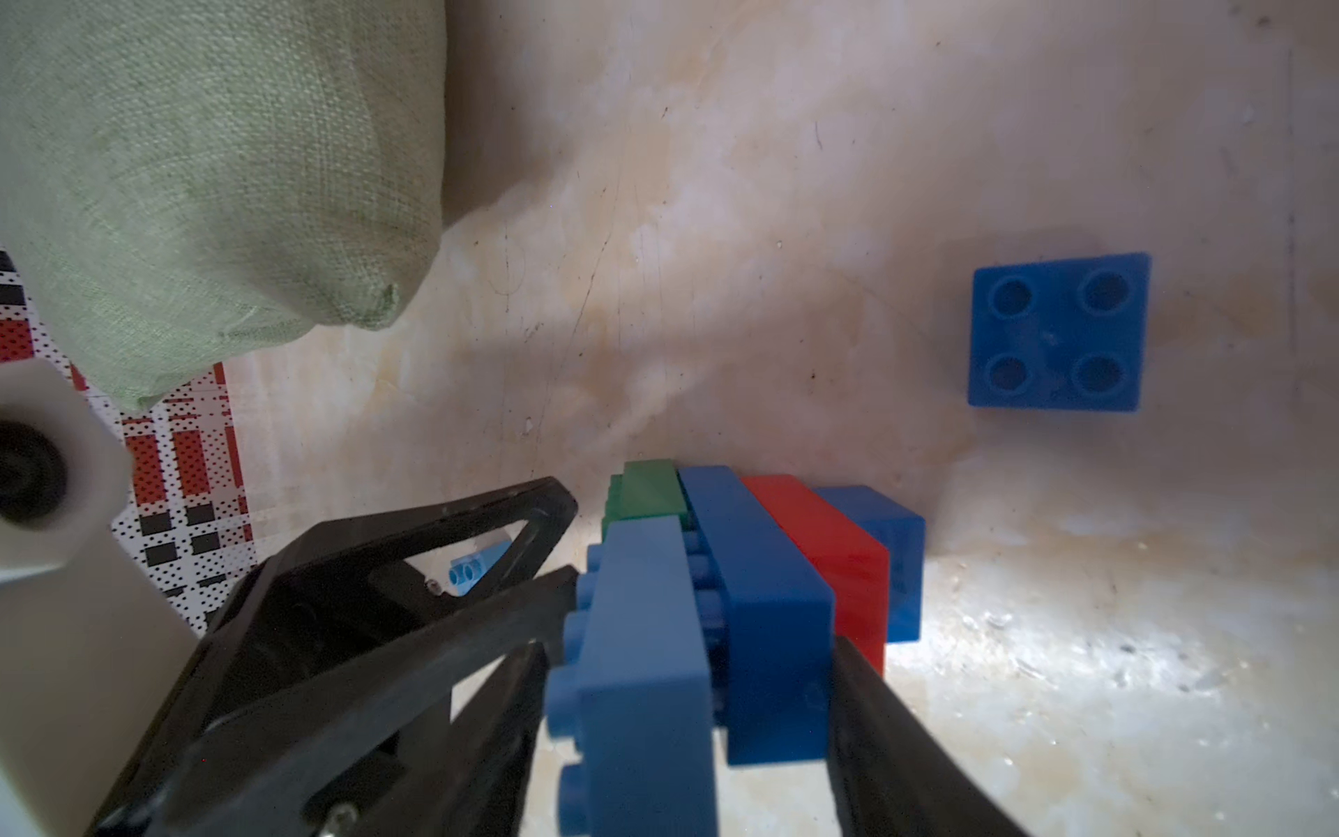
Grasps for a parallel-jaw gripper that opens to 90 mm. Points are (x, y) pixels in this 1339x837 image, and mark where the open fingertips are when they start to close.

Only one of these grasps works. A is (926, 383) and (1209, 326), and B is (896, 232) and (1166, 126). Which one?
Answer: A

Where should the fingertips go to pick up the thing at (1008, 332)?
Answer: [[924, 339], [1197, 333]]

